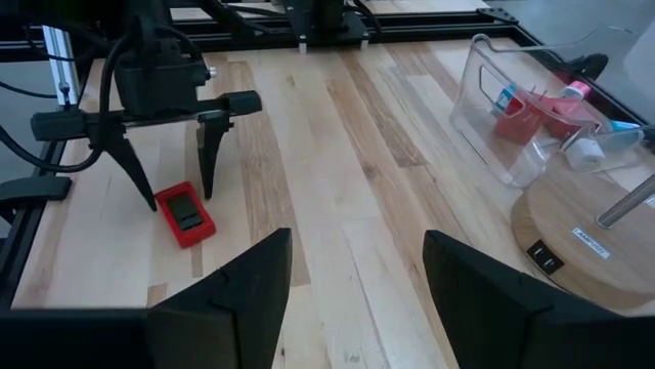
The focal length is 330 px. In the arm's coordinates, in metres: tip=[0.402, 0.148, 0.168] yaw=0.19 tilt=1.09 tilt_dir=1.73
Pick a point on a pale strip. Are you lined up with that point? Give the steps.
Pale strip: at (592, 239)
Where the gripper would land if lowered vertically: below the image
Error right in the image ≈ 0.244 m
Error up in the image ≈ 0.108 m
Image right, in the arm's axes = (cos(yaw), sin(yaw)) = (cos(0.19), sin(0.19)) = (0.982, 0.189)
Image up, in the arm's axes = (-sin(yaw), cos(yaw)) = (-0.189, 0.982)
Move = error right * image right + error up * image up = 0.244 * (0.982, 0.189) + 0.108 * (-0.189, 0.982) = (0.219, 0.152) m
Target = tip + move = (0.402, 0.148) + (0.219, 0.152) = (0.621, 0.300) m
Length of the move = sqrt(0.219^2 + 0.152^2) = 0.267 m
Lined up (within 0.02 m)? 0.267 >= 0.02, so no
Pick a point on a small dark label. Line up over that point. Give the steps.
Small dark label: at (541, 255)
Where the gripper would land if lowered vertically: below the image
Error right in the image ≈ 0.199 m
Error up in the image ≈ 0.098 m
Image right, in the arm's axes = (cos(yaw), sin(yaw)) = (cos(0.19), sin(0.19)) = (0.982, 0.189)
Image up, in the arm's axes = (-sin(yaw), cos(yaw)) = (-0.189, 0.982)
Move = error right * image right + error up * image up = 0.199 * (0.982, 0.189) + 0.098 * (-0.189, 0.982) = (0.177, 0.134) m
Target = tip + move = (0.402, 0.148) + (0.177, 0.134) = (0.579, 0.282) m
Length of the move = sqrt(0.177^2 + 0.134^2) = 0.222 m
Lined up before moving (within 0.02 m)? 0.222 >= 0.02, so no
